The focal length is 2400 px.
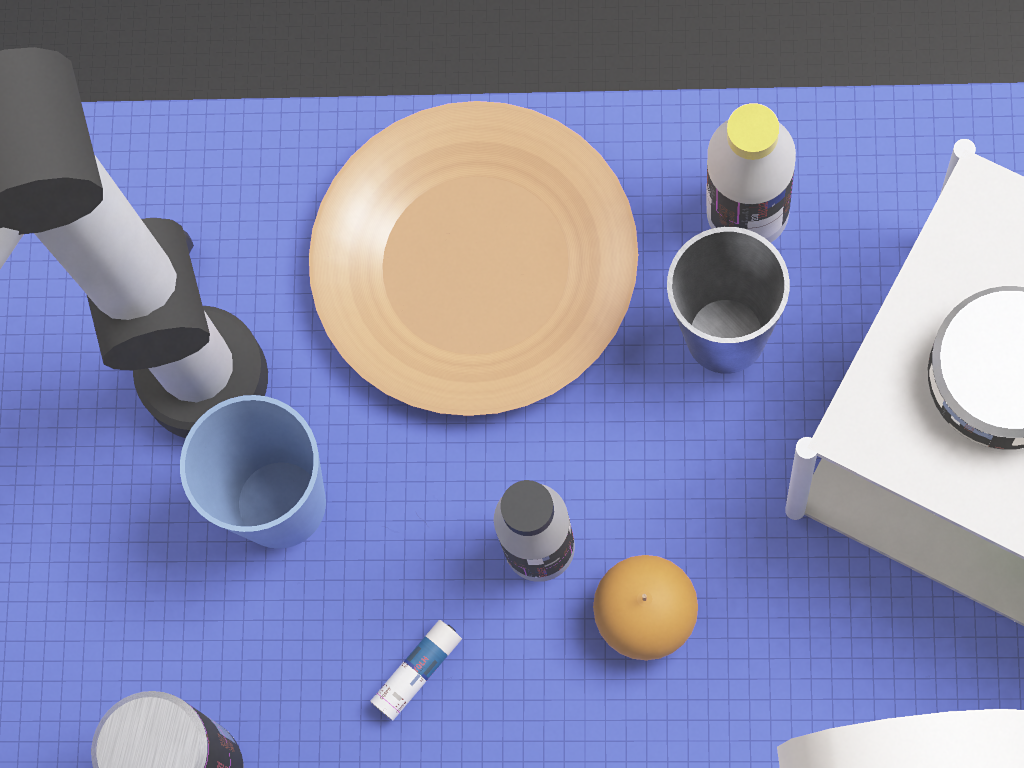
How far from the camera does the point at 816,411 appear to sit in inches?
58.72

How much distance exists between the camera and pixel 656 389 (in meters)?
1.503

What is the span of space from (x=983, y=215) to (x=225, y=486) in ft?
1.584

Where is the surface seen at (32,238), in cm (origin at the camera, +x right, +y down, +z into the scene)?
(-31.1, -9.4, 156.0)

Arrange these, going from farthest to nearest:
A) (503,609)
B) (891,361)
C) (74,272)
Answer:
(503,609) > (891,361) > (74,272)

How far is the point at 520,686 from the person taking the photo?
146.0 centimetres

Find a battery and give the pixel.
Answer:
(416, 669)

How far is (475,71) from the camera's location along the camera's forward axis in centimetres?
229.3

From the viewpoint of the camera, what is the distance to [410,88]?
229.3cm

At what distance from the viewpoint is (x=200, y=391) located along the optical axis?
1468 millimetres

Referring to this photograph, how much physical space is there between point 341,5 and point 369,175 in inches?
32.33

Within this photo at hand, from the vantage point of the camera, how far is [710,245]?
1431 millimetres

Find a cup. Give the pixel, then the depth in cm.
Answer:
[727, 296], 150.5 cm

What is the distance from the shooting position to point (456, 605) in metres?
1.476

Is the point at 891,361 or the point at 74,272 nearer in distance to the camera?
the point at 74,272

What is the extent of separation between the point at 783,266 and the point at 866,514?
0.555 ft

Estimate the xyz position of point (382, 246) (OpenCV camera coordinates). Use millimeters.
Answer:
(-83, -88, 1536)

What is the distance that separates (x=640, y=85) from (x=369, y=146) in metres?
0.782

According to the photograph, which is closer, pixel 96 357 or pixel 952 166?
pixel 952 166
